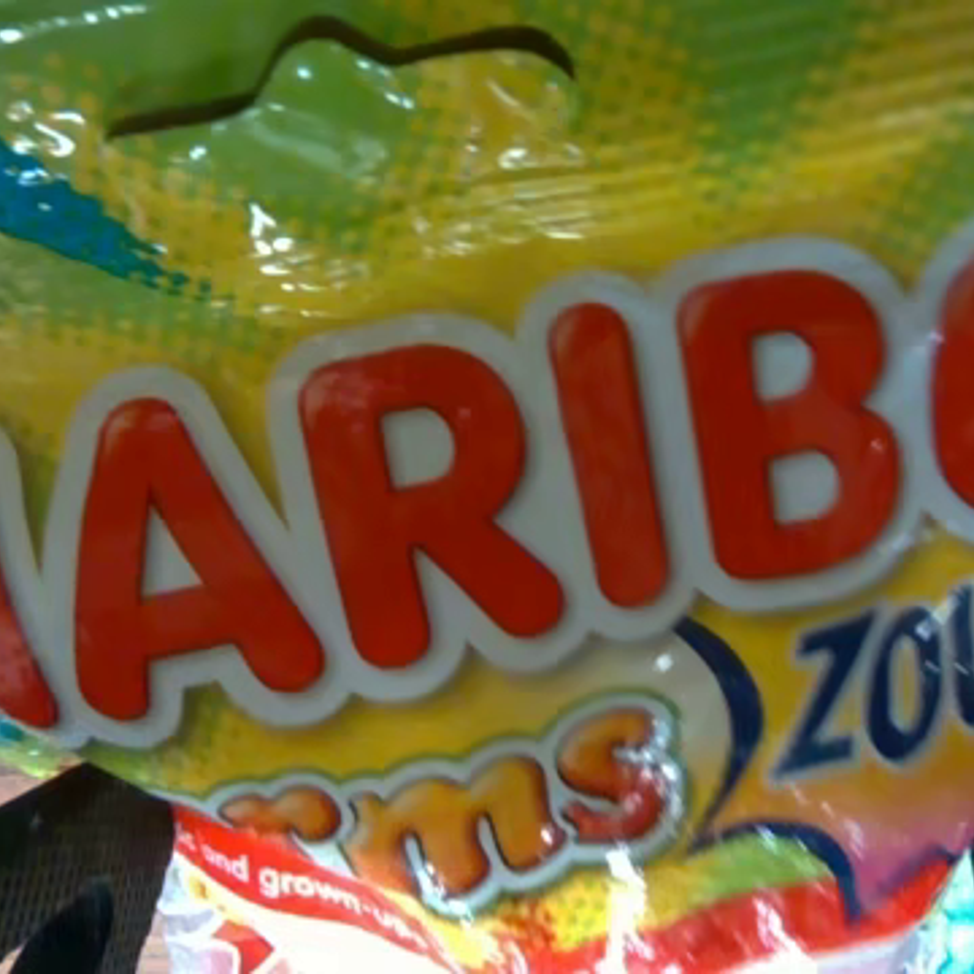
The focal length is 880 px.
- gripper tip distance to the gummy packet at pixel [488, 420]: 5.3 centimetres
